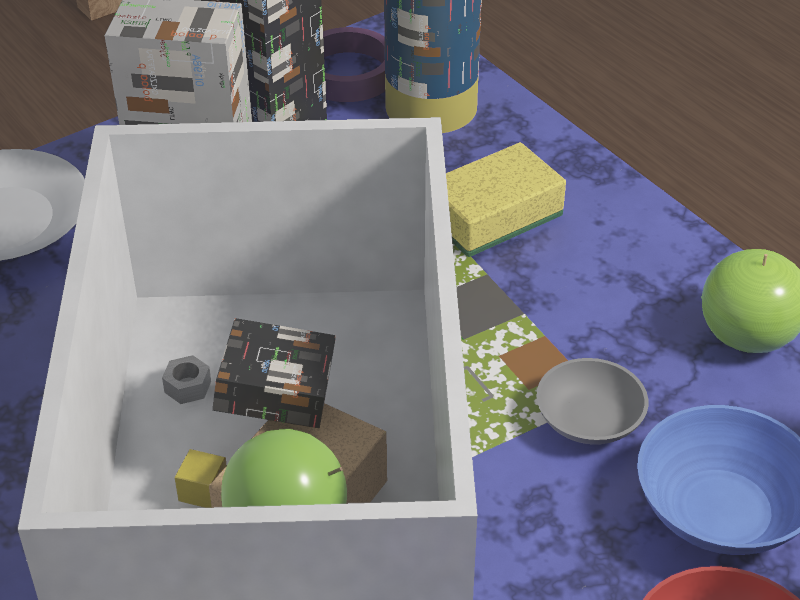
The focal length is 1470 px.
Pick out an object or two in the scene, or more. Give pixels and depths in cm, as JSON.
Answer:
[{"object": "sponge", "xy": [501, 198], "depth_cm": 124.9}, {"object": "box", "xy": [274, 373], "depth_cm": 102.7}]

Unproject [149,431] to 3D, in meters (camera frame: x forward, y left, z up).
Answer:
(1.108, 0.188, -0.099)

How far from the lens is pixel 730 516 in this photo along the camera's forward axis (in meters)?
1.047

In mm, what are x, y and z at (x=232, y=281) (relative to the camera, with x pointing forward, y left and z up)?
(1207, 137, 15)

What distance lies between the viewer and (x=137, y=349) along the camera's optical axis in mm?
1171

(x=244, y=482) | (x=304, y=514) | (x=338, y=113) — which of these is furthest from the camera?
(x=338, y=113)

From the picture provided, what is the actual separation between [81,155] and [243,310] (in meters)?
0.268

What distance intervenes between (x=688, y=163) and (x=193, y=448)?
1421 mm

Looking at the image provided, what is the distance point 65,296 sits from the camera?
3.190 feet

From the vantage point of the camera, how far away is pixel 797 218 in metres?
2.237

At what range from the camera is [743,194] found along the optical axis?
228.0cm

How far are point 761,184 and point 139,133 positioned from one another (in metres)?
1.417

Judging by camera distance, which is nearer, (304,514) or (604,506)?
(304,514)

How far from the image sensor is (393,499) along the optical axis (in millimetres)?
1060

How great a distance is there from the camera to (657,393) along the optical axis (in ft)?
3.738

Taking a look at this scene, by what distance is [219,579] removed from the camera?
0.871 meters

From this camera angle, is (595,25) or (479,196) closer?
(479,196)

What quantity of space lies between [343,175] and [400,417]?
0.191 metres
